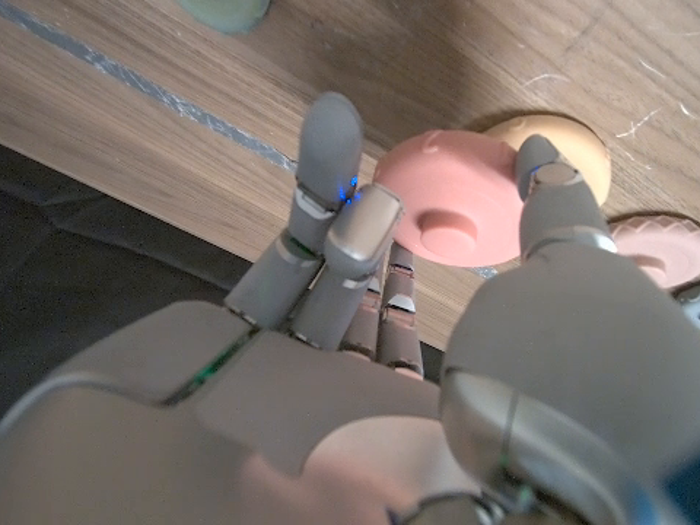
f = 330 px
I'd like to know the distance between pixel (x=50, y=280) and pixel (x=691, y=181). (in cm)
61.0
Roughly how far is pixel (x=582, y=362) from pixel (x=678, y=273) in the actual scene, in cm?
25.0
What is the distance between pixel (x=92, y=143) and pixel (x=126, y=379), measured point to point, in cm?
41.6
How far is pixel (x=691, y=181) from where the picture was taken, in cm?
16.8
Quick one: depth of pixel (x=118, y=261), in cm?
45.5
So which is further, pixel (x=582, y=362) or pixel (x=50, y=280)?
pixel (x=50, y=280)
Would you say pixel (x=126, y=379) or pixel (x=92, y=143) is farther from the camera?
pixel (x=92, y=143)
